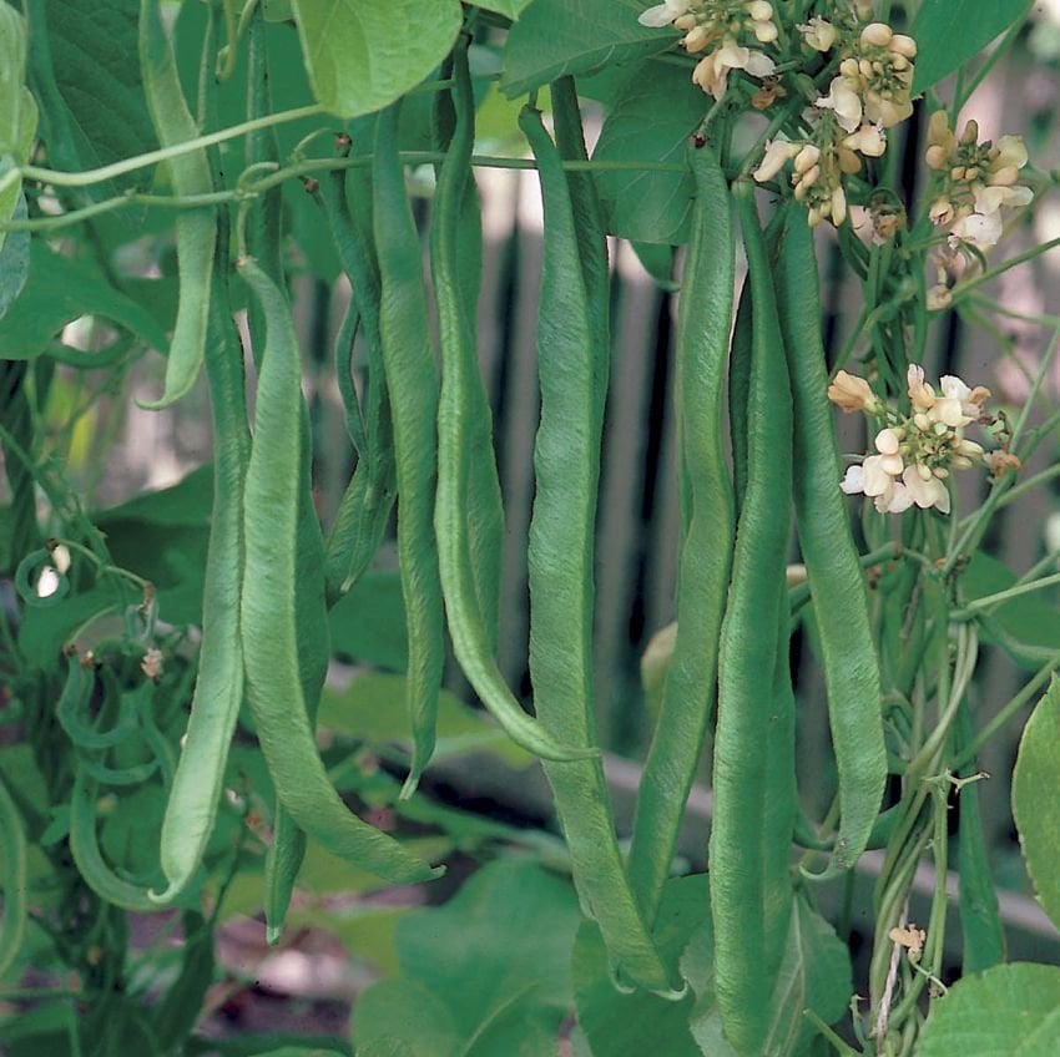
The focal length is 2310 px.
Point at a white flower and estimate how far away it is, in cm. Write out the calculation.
Position in the image: (726, 62)
Endpoints: (692, 77), (768, 56)
Size in pixels = √((768 - 692)² + (77 - 56)²) = 79 px
Actual size ≈ 2.3 cm
Depth = focal length × actual size / size in pixels = 2310 × 2.3 / 79 = 67.3 cm
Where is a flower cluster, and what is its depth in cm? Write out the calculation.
Position in the image: (846, 114)
Endpoints: (811, 223), (883, 24)
Size in pixels = √((883 - 811)² + (223 - 24)²) = 212 px
Actual size ≈ 6.2 cm
Depth = focal length × actual size / size in pixels = 2310 × 6.2 / 212 = 67.6 cm
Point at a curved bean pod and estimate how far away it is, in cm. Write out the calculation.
Position in the image: (575, 581)
Endpoints: (538, 114), (619, 974)
Size in pixels = √((619 - 538)² + (974 - 114)²) = 864 px
Actual size ≈ 25.5 cm
Depth = focal length × actual size / size in pixels = 2310 × 25.5 / 864 = 68.2 cm
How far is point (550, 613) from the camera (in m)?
0.683
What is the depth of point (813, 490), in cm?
68.9
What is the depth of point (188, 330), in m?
0.660
